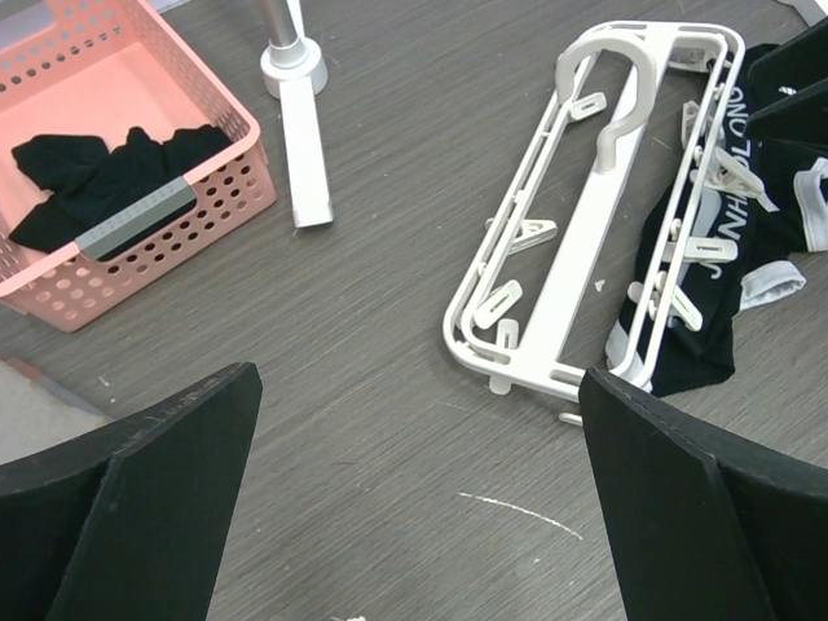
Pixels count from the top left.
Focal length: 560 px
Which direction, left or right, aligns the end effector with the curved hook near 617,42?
right
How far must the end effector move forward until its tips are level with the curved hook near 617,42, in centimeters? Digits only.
29.1
